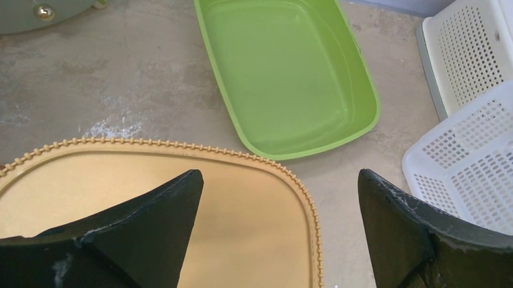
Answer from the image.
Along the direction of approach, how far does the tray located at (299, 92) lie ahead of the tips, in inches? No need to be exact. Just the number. 14
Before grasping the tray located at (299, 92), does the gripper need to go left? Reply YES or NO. NO.
